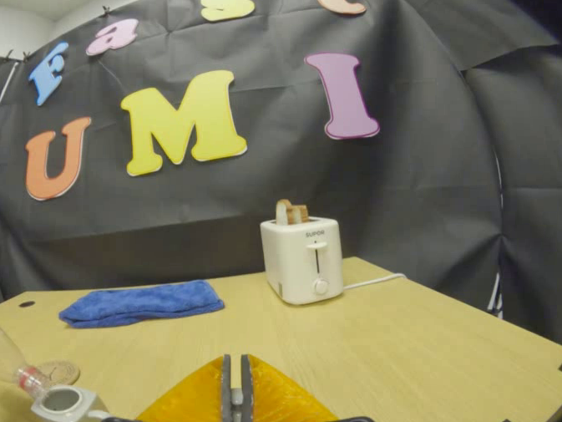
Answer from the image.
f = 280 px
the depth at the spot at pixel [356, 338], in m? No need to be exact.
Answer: 0.35 m.
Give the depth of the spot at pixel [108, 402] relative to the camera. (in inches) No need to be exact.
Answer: 7 in.
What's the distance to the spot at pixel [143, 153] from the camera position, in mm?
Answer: 761 mm.
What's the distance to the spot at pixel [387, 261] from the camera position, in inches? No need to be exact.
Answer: 30 in.
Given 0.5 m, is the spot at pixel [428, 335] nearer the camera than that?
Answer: Yes.
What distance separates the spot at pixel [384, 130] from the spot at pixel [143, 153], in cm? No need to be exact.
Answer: 72 cm.
